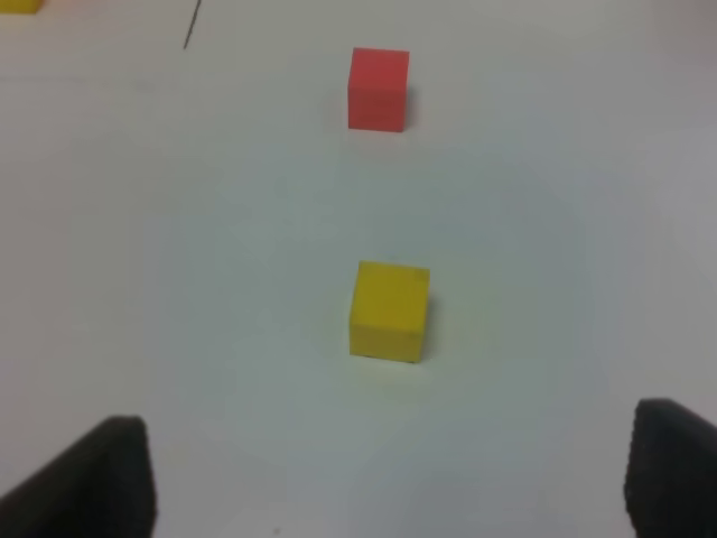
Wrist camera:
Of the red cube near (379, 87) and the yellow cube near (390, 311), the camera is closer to the yellow cube.
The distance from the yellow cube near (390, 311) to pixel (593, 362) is 12.0 centimeters.
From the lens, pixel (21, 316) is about 40.6 centimeters away.
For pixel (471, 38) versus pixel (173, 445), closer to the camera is pixel (173, 445).
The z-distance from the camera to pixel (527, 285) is 41.3 centimeters.
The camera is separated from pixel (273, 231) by 44.2 centimeters.
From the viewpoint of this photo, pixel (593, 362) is 38.1 centimeters away.
